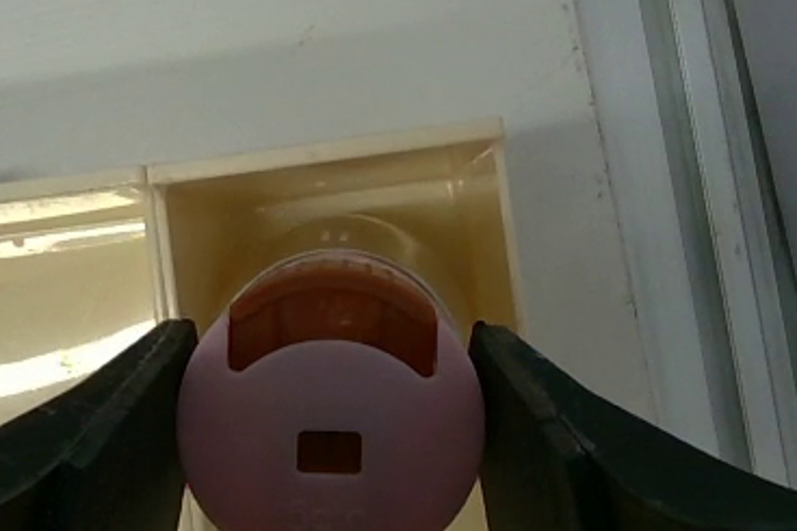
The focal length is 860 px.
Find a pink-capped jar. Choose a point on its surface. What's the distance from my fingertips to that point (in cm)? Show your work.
Where the fingertips would meet: pixel (330, 339), depth ≈ 14.9 cm
Pink-capped jar: pixel (330, 467), depth ≈ 11.9 cm
Ahead = object depth - fingertip depth = 11.9 - 14.9 = -3.0 cm
Right of the fingertips ≈ 0.0 cm
Down from the fingertips ≈ 1.4 cm
Distance = √(ahead² + right² + down²) = √((-3.0)² + 0.0² + 1.4²) = 3.3 cm
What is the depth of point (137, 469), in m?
0.110
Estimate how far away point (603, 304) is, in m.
0.246
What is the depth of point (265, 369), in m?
0.119
